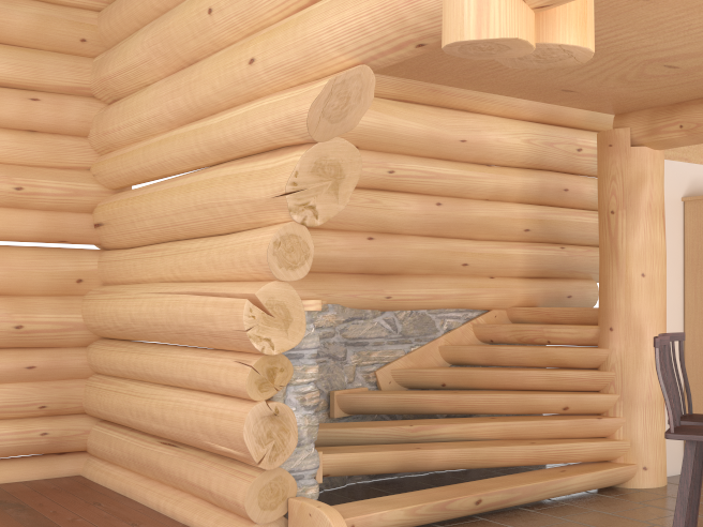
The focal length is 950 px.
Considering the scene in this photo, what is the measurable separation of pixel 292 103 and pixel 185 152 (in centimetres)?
160

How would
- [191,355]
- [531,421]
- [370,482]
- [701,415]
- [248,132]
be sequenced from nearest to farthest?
[701,415], [248,132], [191,355], [531,421], [370,482]

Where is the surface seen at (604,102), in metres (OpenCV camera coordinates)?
(1.95, -1.24, 7.26)

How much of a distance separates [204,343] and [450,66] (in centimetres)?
247

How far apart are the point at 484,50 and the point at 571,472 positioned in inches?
157

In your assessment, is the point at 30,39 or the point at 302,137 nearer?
the point at 302,137

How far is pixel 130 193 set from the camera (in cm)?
785

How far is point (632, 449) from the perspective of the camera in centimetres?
746

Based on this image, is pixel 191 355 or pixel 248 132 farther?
pixel 191 355

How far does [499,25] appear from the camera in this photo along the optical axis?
397 cm

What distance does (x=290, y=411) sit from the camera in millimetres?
5913

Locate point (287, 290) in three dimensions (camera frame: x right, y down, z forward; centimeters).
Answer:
(-39, 17, 595)

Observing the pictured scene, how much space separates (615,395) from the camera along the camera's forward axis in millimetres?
7526

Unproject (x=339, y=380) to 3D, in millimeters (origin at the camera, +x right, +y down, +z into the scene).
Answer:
(-98, 945, 7648)

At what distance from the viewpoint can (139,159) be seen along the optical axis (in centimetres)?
755

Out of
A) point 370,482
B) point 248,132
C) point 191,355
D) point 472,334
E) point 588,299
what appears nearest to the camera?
point 248,132

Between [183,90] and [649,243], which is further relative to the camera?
[649,243]

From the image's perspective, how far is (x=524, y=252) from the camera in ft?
28.5

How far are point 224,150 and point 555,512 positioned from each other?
3.39m

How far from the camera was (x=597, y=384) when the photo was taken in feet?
25.0

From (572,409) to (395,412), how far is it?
144 cm

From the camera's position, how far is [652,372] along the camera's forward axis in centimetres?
751

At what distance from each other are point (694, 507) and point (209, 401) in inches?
122
